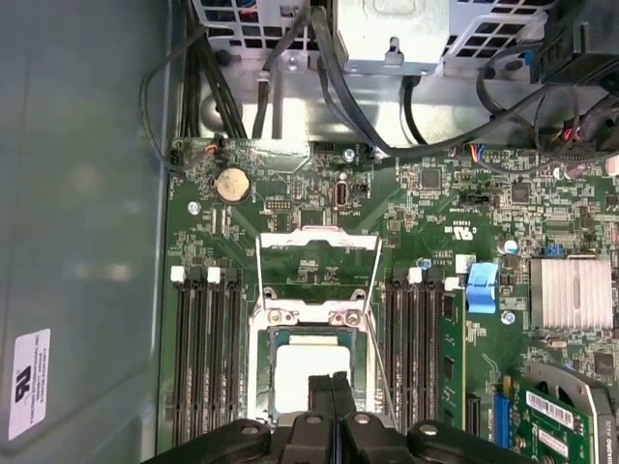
Operator: How far away from the viewer does the spot at pixel (x=567, y=300) sit?
Robot: around 9.0 in
Operator: From the viewpoint of this shot, is the spot at pixel (x=203, y=123) under 15 in away? Yes or no?
Robot: yes
Operator: quick q: the spot at pixel (x=251, y=95) under 20 in from the cam? Yes or no?
Robot: yes
Operator: Tell me how far into the scene the spot at pixel (x=40, y=177) sits, measured from the camera.
Robot: around 4.7 in
